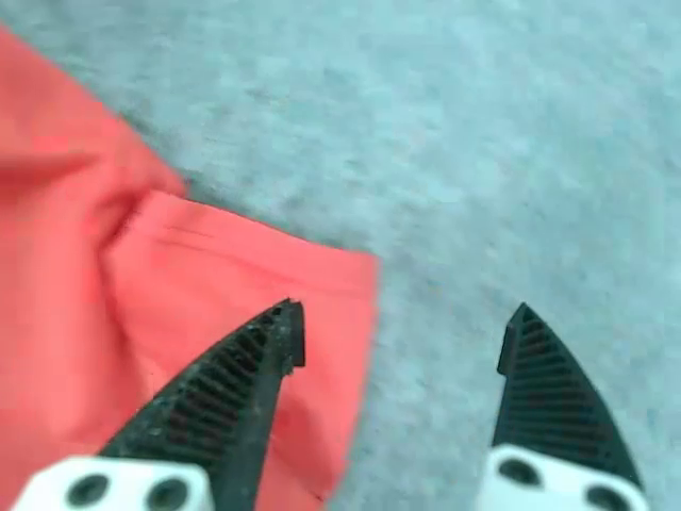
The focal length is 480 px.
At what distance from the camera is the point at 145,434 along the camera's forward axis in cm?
8.4

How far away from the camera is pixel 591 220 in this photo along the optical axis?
21.2 cm

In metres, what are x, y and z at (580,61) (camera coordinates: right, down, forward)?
(0.101, -0.076, 0.199)

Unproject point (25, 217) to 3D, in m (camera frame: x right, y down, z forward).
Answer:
(-0.113, -0.011, 0.177)

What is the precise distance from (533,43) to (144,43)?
0.150 meters

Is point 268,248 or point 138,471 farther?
point 268,248

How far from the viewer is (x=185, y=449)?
0.082 m

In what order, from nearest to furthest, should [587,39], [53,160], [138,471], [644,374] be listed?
[138,471], [53,160], [587,39], [644,374]

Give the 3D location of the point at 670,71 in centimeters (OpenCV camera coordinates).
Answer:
(14.3, -7.5, 20.5)

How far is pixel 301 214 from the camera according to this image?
194mm

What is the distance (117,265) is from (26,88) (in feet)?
0.224

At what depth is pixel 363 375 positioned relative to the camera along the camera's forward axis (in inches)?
8.28

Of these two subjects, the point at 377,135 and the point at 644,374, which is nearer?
the point at 377,135

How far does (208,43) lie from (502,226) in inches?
5.47

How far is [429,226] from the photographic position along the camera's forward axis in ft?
0.667

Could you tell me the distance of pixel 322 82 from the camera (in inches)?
7.35

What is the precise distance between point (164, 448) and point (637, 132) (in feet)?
0.718

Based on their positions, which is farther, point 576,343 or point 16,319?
point 576,343

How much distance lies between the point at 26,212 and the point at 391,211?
0.451 ft

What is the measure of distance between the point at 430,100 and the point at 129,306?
14.3cm

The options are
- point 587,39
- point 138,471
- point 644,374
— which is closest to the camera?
point 138,471

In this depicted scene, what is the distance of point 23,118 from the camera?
167mm

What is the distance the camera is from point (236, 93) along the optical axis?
0.184m
